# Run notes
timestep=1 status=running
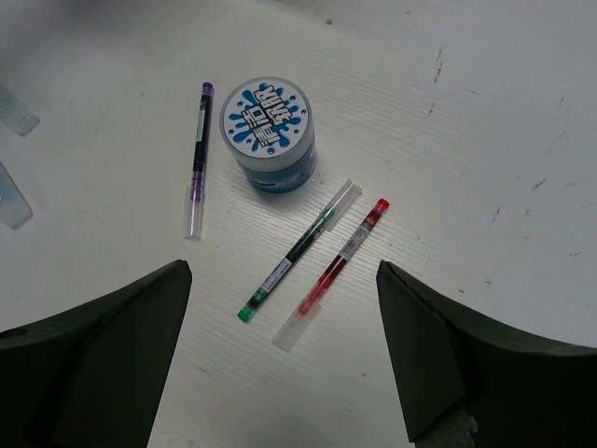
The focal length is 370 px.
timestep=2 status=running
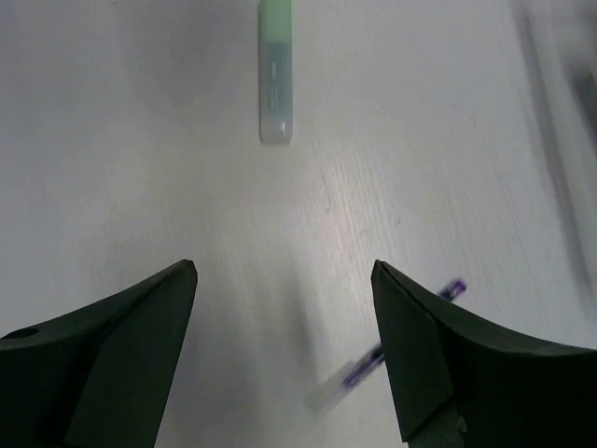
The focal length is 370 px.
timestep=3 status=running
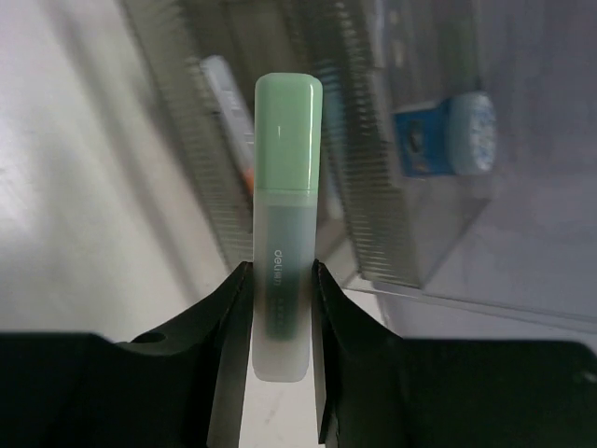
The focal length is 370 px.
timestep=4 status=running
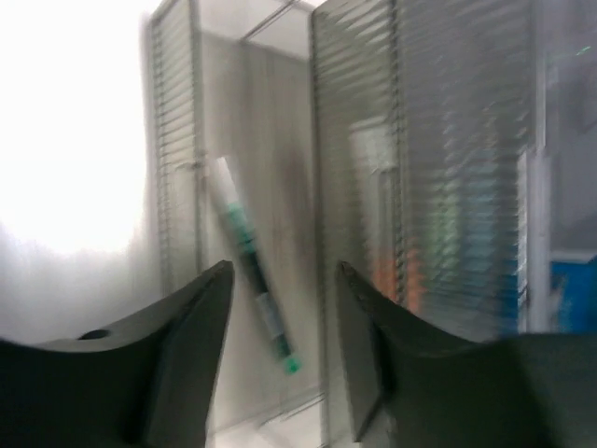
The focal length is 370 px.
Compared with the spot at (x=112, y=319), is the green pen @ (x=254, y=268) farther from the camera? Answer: Yes.
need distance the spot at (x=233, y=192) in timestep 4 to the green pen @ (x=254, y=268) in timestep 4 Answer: The real-world distance between the spot at (x=233, y=192) in timestep 4 and the green pen @ (x=254, y=268) in timestep 4 is approximately 1.9 inches.
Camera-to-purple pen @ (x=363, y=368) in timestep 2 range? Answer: The z-distance from the camera to the purple pen @ (x=363, y=368) in timestep 2 is 10.1 inches.
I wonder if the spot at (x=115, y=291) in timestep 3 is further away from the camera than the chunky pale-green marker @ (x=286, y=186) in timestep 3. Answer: Yes.
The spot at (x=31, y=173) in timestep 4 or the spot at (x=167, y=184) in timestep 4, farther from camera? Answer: Between the spot at (x=167, y=184) in timestep 4 and the spot at (x=31, y=173) in timestep 4, the one that lies farther from the camera is the spot at (x=167, y=184) in timestep 4.
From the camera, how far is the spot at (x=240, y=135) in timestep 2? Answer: Seen from the camera, the spot at (x=240, y=135) in timestep 2 lies at a depth of 10.9 inches.
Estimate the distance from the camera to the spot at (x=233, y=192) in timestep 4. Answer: The range from the camera to the spot at (x=233, y=192) in timestep 4 is 8.7 inches.
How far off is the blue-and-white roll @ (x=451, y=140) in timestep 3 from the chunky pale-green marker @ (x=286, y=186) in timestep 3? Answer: A string stretched from the chunky pale-green marker @ (x=286, y=186) in timestep 3 to the blue-and-white roll @ (x=451, y=140) in timestep 3 would measure 8.1 inches.
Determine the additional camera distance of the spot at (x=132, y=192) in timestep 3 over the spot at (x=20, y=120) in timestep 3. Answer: The depth gap between the spot at (x=20, y=120) in timestep 3 and the farther spot at (x=132, y=192) in timestep 3 is 2.0 inches.
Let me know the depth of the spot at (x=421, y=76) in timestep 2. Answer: The z-distance from the camera to the spot at (x=421, y=76) in timestep 2 is 11.3 inches.
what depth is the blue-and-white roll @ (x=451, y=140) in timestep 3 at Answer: The depth of the blue-and-white roll @ (x=451, y=140) in timestep 3 is 11.1 inches.
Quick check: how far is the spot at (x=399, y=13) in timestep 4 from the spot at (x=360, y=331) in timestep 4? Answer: Measured point to point, the spot at (x=399, y=13) in timestep 4 and the spot at (x=360, y=331) in timestep 4 are 4.9 inches apart.
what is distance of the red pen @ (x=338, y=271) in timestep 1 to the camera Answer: Seen from the camera, the red pen @ (x=338, y=271) in timestep 1 lies at a depth of 11.3 inches.
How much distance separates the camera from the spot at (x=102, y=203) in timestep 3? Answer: From the lens, the spot at (x=102, y=203) in timestep 3 is about 9.7 inches away.
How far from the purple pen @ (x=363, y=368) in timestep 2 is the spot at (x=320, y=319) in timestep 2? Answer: A string stretched from the spot at (x=320, y=319) in timestep 2 to the purple pen @ (x=363, y=368) in timestep 2 would measure 1.8 inches.
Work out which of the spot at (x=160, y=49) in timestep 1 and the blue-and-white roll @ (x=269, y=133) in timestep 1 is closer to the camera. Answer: Out of the spot at (x=160, y=49) in timestep 1 and the blue-and-white roll @ (x=269, y=133) in timestep 1, closest to the camera is the blue-and-white roll @ (x=269, y=133) in timestep 1.
